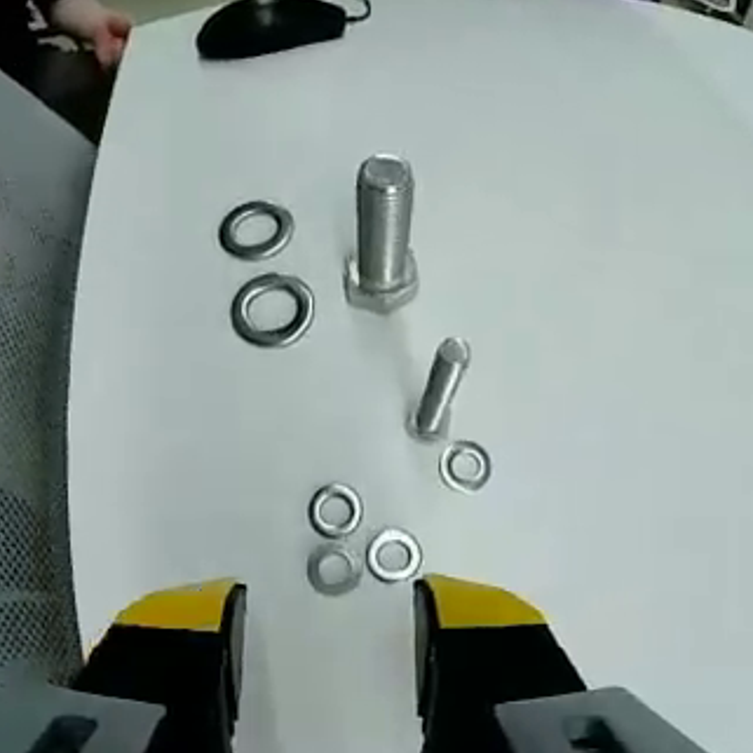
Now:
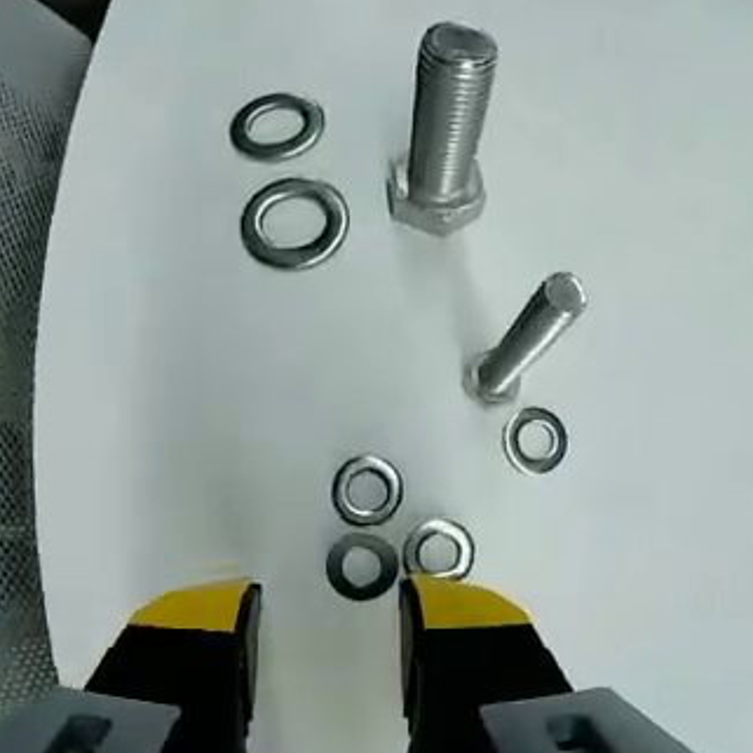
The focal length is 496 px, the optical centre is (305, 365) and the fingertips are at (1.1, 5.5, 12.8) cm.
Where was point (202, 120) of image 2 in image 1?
[194, 224]
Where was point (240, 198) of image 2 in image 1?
[229, 291]
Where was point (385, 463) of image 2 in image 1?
[349, 489]
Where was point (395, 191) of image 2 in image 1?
[349, 281]
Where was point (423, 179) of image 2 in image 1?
[369, 272]
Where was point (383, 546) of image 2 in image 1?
[349, 552]
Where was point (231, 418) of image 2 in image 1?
[227, 463]
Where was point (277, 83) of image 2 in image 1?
[253, 191]
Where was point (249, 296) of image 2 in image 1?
[240, 371]
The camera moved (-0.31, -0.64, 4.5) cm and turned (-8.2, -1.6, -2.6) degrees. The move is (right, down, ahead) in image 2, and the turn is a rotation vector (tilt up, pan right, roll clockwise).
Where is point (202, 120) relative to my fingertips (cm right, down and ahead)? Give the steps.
In image 1: (194, 224)
Lens distortion: too large to triangulate
Depth by eye: about 18.0 cm
Right of the camera: about -4.2 cm
Down from the camera: about -9.9 cm
From the fingertips = (right, down, depth) - fingertips = (-4.2, -9.9, 18.0) - (1.1, 5.5, 12.8) = (-5.3, -15.4, 5.2) cm
Between the fingers? no
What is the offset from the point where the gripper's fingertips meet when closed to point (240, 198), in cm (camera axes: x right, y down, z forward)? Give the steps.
In image 1: (229, 291)
Lens distortion: too large to triangulate
Depth by eye: about 16.5 cm
Right of the camera: about -2.3 cm
Down from the camera: about -5.8 cm
From the fingertips = (right, down, depth) - fingertips = (-2.3, -5.8, 16.5) - (1.1, 5.5, 12.8) = (-3.4, -11.3, 3.7) cm
Between the fingers? no
